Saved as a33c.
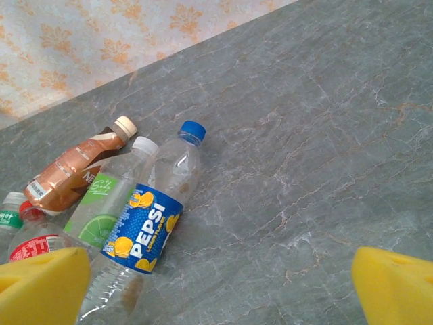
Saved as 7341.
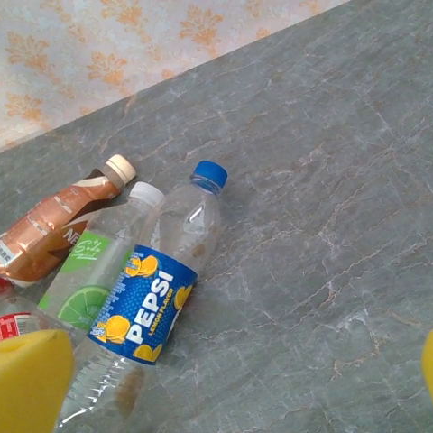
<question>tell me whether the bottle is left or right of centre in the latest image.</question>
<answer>Left</answer>
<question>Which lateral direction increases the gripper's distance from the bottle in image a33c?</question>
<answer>Right</answer>
